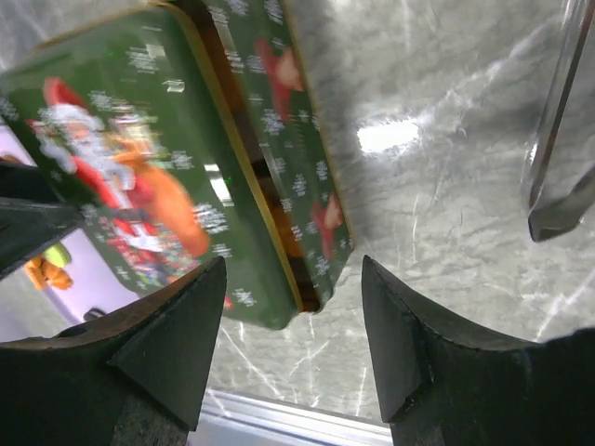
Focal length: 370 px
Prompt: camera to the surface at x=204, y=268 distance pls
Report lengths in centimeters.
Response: 13.1 centimeters

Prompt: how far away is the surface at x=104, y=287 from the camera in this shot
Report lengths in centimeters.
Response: 43.4 centimeters

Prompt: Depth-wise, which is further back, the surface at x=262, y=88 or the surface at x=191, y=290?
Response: The surface at x=262, y=88

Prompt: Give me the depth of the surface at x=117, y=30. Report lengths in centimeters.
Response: 13.7 centimeters

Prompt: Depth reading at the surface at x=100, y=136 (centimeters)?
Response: 17.6 centimeters

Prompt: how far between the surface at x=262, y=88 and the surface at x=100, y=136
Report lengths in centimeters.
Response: 8.6 centimeters

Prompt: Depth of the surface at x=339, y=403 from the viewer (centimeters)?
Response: 37.3 centimeters

